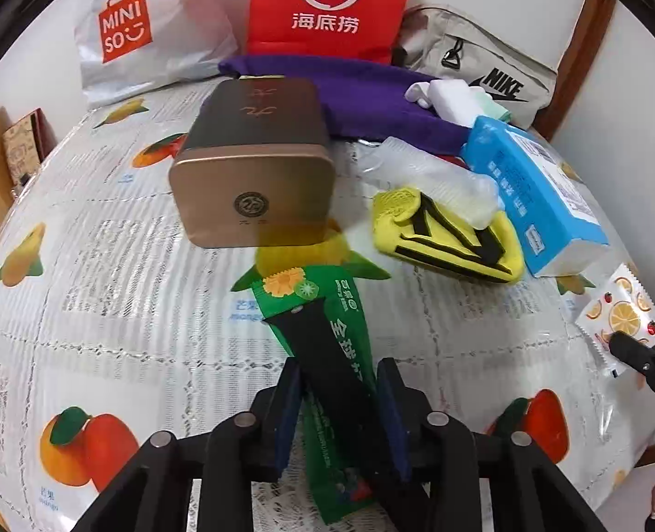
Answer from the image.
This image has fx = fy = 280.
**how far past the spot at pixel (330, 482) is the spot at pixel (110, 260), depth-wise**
0.049 m

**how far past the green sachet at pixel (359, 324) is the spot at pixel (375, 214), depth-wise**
0.034 m

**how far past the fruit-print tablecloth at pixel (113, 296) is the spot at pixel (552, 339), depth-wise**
0.023 m

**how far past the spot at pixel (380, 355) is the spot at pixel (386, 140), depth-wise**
0.096 m

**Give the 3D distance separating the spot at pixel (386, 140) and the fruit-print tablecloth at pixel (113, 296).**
0.238 m

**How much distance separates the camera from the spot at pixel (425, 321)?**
0.148 m

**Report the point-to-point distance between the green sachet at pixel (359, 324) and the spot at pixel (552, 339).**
0.151 m

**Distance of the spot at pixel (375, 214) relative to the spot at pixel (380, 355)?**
0.082 m

